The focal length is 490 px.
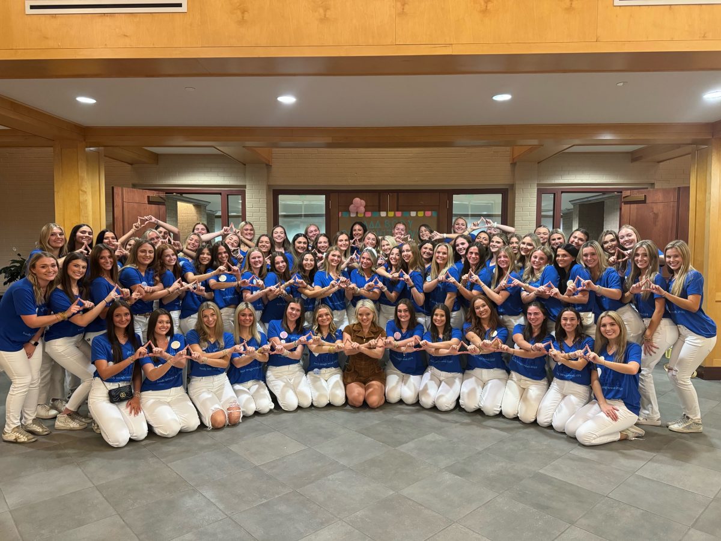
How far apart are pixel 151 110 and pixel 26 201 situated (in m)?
5.28

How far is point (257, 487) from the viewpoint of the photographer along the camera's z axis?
3283mm

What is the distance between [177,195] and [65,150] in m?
3.08

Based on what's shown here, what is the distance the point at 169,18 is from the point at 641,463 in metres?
4.79

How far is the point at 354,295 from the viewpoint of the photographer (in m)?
5.49

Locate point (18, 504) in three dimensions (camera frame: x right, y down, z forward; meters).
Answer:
(-2.16, 1.47, 3.10)

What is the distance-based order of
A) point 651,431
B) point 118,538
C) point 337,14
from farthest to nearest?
point 651,431 → point 337,14 → point 118,538

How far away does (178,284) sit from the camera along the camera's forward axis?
15.5ft

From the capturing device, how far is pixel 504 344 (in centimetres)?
469

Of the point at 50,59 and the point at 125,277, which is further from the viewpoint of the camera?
the point at 125,277

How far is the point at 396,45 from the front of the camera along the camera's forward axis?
3.53 metres

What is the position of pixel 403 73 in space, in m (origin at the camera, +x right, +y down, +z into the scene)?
(0.34, -1.54, 3.85)

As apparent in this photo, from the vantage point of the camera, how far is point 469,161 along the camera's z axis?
8.84m

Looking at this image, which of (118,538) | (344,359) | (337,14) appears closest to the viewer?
(118,538)

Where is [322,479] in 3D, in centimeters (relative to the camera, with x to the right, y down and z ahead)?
(-26, 144, 338)

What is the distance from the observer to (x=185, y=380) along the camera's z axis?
4.99 metres

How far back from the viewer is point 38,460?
3717mm

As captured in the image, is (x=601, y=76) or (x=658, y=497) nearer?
(x=658, y=497)

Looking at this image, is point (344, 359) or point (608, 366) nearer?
point (608, 366)

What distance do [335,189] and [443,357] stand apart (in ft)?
16.4

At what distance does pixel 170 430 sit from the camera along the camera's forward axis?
409 cm

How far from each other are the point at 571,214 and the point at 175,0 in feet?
30.0

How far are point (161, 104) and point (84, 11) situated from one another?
1.48 metres
